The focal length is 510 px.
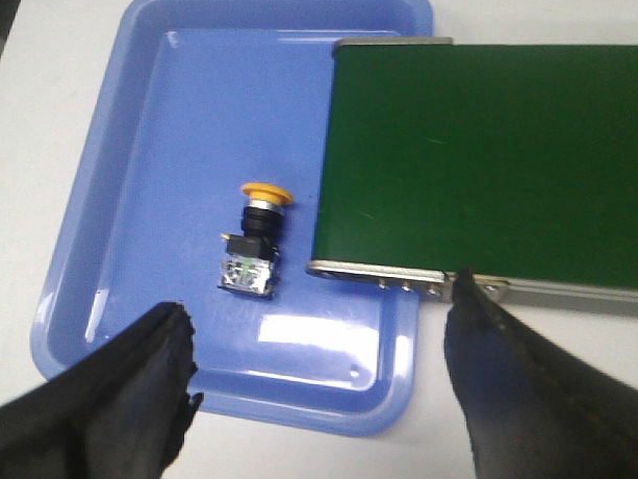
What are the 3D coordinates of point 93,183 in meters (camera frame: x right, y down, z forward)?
(-0.175, -0.043, 0.396)

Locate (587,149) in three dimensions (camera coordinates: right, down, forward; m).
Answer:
(0.154, -0.052, 0.294)

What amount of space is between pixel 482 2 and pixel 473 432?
15.63 inches

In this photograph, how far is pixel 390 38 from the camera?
1.109 ft

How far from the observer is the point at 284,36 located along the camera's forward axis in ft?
1.42

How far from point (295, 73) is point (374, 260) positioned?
0.20 m

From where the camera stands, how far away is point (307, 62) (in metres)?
0.42

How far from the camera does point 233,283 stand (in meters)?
0.35

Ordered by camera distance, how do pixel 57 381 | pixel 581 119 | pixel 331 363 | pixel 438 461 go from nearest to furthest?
pixel 57 381
pixel 581 119
pixel 438 461
pixel 331 363

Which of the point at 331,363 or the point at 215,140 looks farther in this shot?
the point at 215,140

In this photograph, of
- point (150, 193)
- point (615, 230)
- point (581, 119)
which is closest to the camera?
point (615, 230)

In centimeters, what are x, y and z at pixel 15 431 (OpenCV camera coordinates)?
(-3.8, 2.4, 6.5)

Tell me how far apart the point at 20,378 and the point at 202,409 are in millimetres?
159

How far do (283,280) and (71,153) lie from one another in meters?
0.22

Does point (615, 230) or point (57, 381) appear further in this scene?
point (615, 230)

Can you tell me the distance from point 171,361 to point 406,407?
23.4 centimetres

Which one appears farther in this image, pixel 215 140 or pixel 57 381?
pixel 215 140

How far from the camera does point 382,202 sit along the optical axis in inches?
12.01

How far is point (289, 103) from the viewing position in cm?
41.1

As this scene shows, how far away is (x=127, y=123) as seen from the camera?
0.42 m

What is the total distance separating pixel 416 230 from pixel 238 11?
260mm

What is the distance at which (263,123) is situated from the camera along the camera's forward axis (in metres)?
0.41

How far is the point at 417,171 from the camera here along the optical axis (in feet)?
1.01
